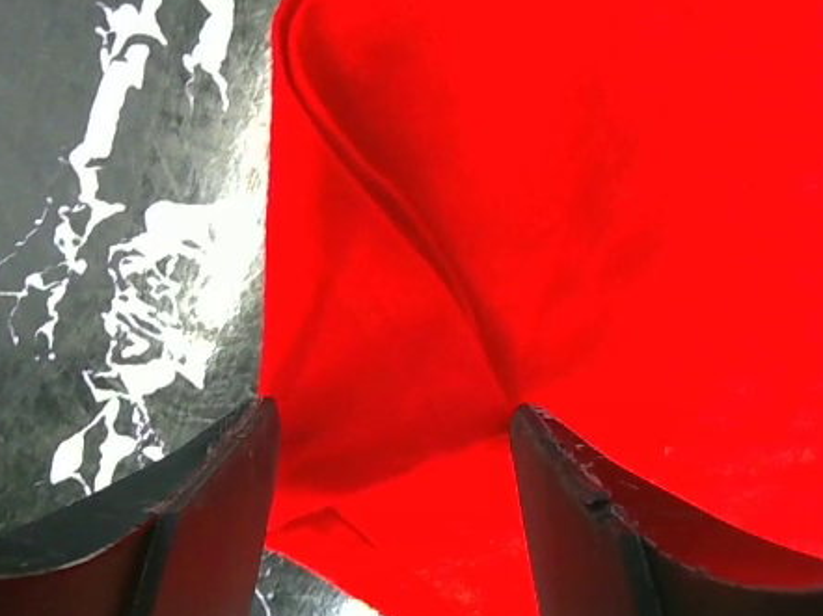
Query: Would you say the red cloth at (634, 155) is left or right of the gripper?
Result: right
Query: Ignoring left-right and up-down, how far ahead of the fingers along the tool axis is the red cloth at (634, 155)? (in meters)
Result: 0.033 m
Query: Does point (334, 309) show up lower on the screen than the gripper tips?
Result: no
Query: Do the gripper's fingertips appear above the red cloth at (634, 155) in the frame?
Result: no
